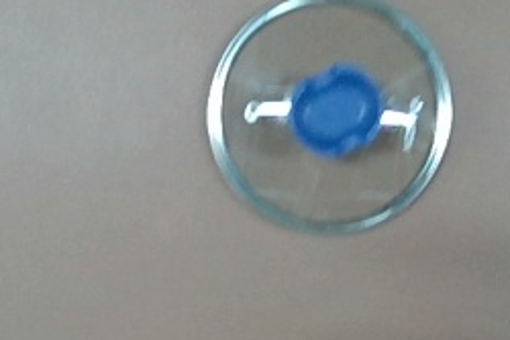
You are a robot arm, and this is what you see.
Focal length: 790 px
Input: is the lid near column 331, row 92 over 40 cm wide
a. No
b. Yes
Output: a
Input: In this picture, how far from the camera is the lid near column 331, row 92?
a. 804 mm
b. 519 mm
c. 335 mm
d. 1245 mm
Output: b
